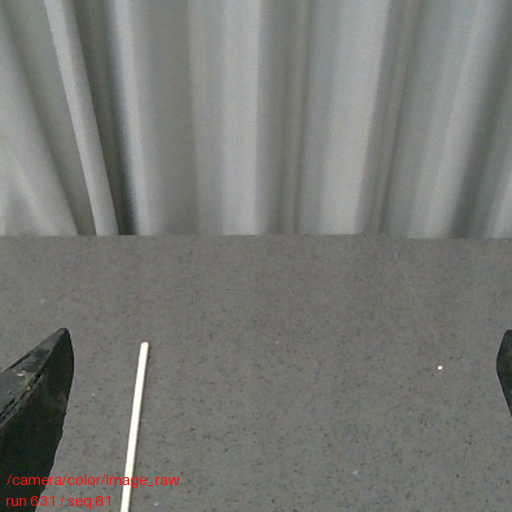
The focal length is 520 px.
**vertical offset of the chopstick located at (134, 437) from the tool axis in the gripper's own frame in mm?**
Jog 284 millimeters down.

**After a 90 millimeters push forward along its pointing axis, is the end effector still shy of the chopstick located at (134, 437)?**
yes

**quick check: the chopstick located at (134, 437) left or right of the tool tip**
It's left for the chopstick located at (134, 437).

